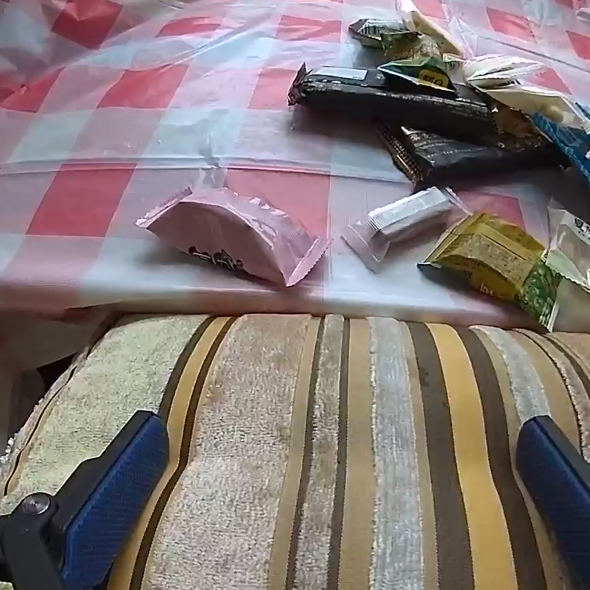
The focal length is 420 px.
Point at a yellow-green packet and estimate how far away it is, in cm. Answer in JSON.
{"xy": [492, 256], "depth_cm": 18.3}
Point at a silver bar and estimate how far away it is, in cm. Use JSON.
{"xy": [405, 224], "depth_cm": 19.8}
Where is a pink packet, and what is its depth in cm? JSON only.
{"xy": [233, 238], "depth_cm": 17.3}
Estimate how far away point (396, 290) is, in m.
0.189
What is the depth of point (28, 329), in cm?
18.1
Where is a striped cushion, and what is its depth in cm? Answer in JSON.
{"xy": [382, 473], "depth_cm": 10.3}
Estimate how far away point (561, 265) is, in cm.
17.9
